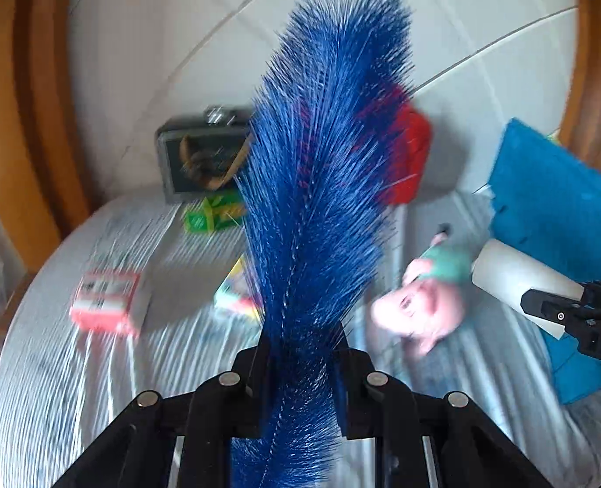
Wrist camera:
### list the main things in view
blue bristly brush, pig toy, boxes, red item, blue item, white cylinder, black grippers

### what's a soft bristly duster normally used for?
It's used to sweep dust off surfaces.

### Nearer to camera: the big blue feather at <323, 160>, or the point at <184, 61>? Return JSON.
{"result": "big blue feather at <323, 160>"}

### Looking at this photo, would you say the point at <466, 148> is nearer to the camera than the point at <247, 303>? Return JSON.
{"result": false}

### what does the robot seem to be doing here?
It seems to be holding or picking up a fluffy blue brush-like item with its gripper.

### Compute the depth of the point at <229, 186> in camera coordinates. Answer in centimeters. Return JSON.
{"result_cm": 57.6}

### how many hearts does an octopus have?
An octopus has three hearts.

